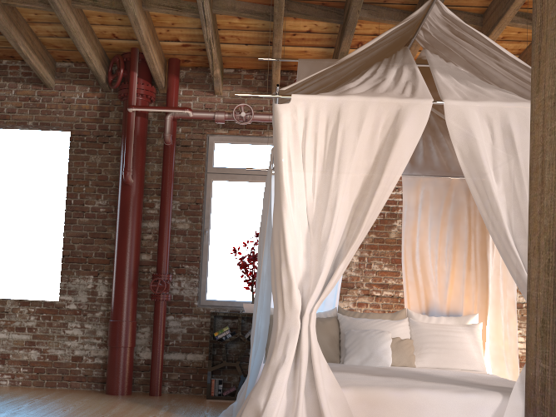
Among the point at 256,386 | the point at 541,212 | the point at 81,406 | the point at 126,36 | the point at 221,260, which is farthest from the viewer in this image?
the point at 221,260

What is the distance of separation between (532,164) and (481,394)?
191 centimetres

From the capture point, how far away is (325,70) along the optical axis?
165 inches

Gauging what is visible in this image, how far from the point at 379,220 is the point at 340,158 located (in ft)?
11.9

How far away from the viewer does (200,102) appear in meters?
7.70

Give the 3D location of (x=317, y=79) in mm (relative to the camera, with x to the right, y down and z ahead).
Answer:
(227, -752, 4348)

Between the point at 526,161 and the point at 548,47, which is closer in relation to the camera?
the point at 548,47

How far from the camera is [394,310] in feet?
24.4

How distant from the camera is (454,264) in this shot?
6.25 meters

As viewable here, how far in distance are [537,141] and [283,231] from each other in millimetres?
1685

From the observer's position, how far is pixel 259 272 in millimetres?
5987

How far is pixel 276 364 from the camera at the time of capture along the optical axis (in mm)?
3891

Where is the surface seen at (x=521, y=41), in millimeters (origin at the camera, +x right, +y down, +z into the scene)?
(2204, -1514, 6823)

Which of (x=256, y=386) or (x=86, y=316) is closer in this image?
(x=256, y=386)

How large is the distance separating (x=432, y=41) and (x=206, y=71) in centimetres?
353

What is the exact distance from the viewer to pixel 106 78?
24.5ft

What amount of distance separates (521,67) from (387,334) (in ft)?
7.87

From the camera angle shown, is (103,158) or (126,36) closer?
(126,36)

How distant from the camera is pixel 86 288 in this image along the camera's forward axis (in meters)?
7.42

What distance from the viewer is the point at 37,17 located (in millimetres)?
6663

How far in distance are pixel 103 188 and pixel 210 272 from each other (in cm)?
140

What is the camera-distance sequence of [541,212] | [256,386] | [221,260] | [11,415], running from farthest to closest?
[221,260]
[11,415]
[256,386]
[541,212]

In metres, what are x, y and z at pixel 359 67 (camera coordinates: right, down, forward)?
(0.49, -0.86, 4.57)
